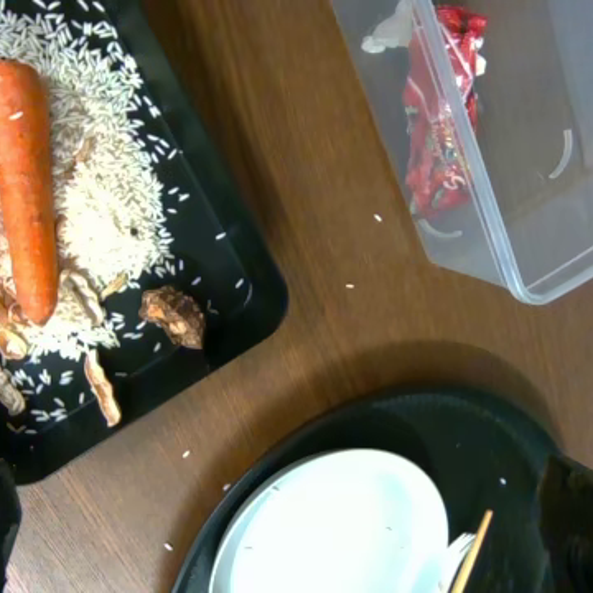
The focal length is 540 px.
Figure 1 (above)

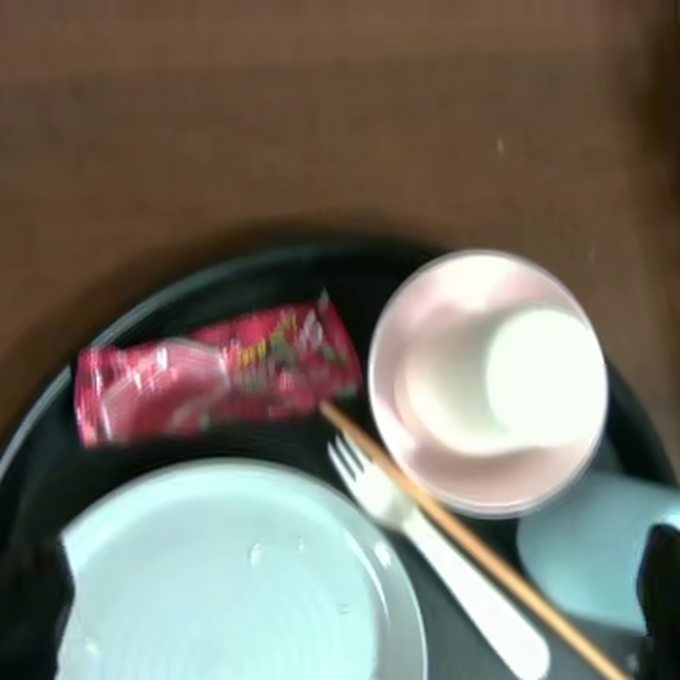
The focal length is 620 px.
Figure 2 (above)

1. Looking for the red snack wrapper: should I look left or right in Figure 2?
Left
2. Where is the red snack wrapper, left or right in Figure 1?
Right
